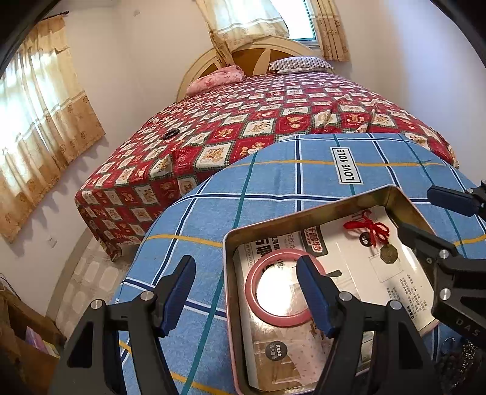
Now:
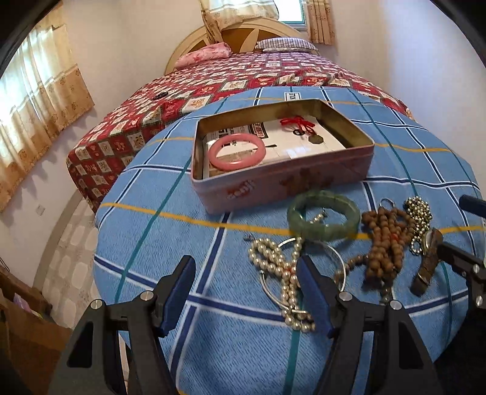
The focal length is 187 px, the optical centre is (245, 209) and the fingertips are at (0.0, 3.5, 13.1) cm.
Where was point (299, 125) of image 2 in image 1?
[369, 230]
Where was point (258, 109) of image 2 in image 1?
[315, 210]
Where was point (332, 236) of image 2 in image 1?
out of view
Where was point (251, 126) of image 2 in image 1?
[302, 232]
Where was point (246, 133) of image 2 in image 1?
[297, 248]
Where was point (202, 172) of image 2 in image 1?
[240, 322]
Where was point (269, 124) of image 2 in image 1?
[328, 226]
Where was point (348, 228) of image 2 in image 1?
out of view
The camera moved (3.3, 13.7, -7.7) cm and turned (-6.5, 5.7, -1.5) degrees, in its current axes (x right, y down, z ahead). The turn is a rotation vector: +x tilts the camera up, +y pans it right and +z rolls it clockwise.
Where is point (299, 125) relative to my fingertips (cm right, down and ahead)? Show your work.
Same point in image 1: (369, 230)
Lens distortion: too large to triangulate
Estimated depth ≈ 25.6 cm
Right of the camera ≈ 8.3 cm
Down from the camera ≈ -12.8 cm
From the fingertips = (right, down, depth) − fingertips = (8.3, -12.8, 25.6) − (0.0, 3.5, 13.1) = (8.3, -16.3, 12.5) cm
If I closed now, would that point be between the fingertips? no
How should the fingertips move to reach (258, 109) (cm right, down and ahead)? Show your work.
Same point in image 1: (315, 210)
Lens distortion: too large to triangulate
Estimated depth ≈ 26.0 cm
Right of the camera ≈ 2.2 cm
Down from the camera ≈ -15.4 cm
From the fingertips = (right, down, depth) − fingertips = (2.2, -15.4, 26.0) − (0.0, 3.5, 13.1) = (2.2, -18.9, 12.9) cm
If I closed now, would that point be between the fingertips? no
